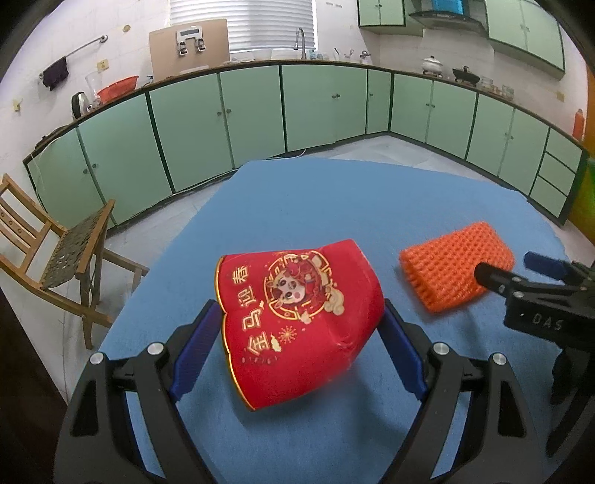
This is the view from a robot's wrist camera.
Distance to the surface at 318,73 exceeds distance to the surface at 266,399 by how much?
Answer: ~1297 mm
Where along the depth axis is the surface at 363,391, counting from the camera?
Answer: ~115 mm
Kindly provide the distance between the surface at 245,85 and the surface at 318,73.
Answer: ~607 mm
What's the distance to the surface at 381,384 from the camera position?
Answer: ~117 mm
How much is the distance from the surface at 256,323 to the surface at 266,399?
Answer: ~36 mm
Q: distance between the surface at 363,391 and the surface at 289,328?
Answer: ~74 mm
